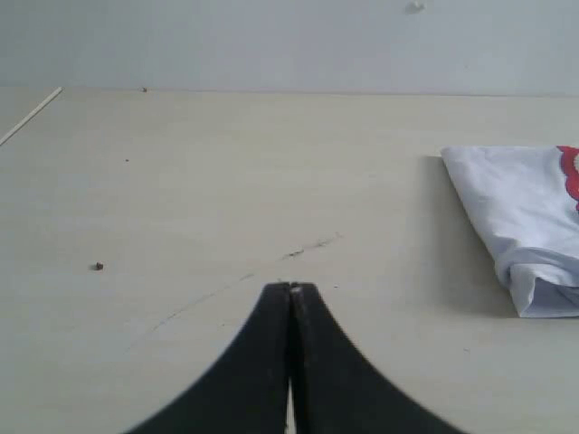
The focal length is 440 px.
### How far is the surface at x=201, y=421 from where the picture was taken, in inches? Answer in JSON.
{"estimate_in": 2.4}

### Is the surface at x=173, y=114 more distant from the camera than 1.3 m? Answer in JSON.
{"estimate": false}

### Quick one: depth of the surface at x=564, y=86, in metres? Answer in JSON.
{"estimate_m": 0.665}

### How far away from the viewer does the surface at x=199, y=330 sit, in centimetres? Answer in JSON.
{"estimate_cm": 32.2}

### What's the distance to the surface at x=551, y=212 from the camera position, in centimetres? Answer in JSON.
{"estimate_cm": 39.3}

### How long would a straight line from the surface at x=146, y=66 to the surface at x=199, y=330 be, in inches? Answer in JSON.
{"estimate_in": 18.3}

